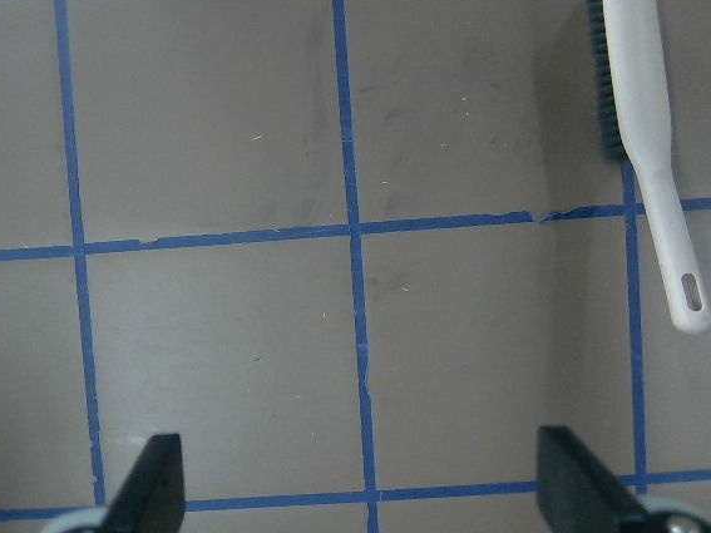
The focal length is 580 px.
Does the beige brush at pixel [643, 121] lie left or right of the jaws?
Right.
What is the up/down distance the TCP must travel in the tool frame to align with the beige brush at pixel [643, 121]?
Up: 11 cm.
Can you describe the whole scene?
The view looks down on a grey-brown surface divided by a grid of blue lines. A white brush with dark bristles lies at the upper right, partly cut off by the top edge. Two dark gripper fingers show at the bottom left and bottom right.
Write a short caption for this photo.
A gripper hovers over a grey surface marked with blue lines, with a pale brush off to the right.
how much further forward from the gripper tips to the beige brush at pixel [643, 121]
30 cm.
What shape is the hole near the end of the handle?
It is an elongated oval.
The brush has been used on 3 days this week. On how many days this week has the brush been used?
3 days
